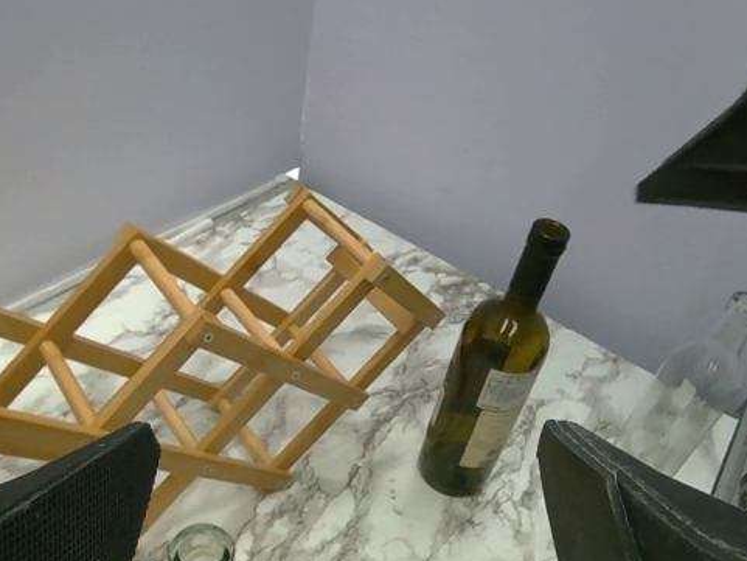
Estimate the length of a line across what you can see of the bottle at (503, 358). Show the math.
Physical span ≈ 7.1 cm
Edges: (458, 338), (537, 374)
Span in pixels = sqrt((537 - 458)^2 + (374 - 338)^2) = 87 px
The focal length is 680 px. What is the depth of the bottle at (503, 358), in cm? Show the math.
Depth = focal length * physical span / span in pixels = 680 * 7.1 / 87 = 55.5 cm
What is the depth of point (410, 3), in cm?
85.7
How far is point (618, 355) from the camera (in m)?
0.88
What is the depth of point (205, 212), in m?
0.96
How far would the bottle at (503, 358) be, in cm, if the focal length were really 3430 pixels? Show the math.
Depth = focal length * physical span / span in pixels = 3430 * 7.1 / 87 = 279.9 cm
